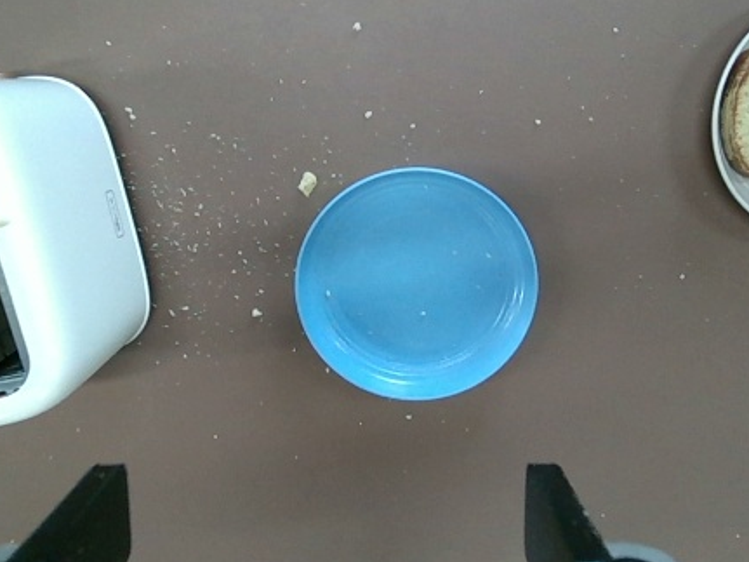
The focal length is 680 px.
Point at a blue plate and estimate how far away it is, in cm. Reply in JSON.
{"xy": [414, 284], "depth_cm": 56.5}
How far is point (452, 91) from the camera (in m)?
0.539
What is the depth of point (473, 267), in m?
0.558
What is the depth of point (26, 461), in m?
0.616
